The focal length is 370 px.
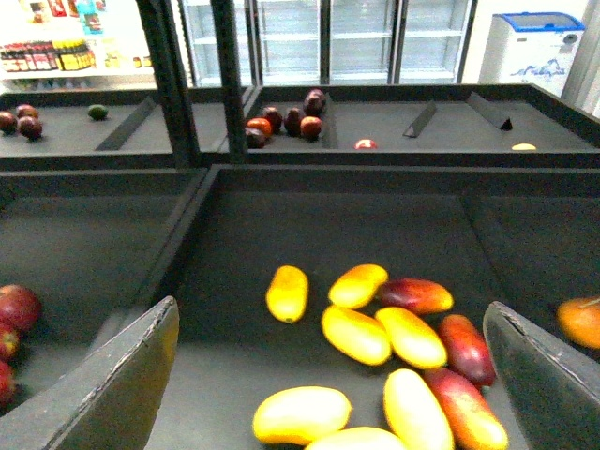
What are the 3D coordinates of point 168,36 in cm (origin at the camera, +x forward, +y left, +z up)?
(80.9, 28.8, 42.3)

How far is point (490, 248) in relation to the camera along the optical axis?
2.497 feet

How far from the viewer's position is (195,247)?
2.598 feet

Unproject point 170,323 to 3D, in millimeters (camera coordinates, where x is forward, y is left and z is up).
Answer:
(93, 33, -24)

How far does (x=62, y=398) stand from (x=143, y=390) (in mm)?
20

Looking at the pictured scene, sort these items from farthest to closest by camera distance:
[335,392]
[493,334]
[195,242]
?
1. [195,242]
2. [335,392]
3. [493,334]

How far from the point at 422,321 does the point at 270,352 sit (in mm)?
255

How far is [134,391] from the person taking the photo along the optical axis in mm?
78

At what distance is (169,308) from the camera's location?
0.09 metres

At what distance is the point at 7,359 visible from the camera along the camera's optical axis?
22.36 inches

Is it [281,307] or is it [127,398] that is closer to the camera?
[127,398]

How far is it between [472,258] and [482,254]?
0.087 feet

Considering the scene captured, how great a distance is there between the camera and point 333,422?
43.6 cm

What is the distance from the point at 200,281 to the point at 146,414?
0.66 meters

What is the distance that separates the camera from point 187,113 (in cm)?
89.6

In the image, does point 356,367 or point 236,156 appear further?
point 236,156

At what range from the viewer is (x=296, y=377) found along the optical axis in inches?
21.37
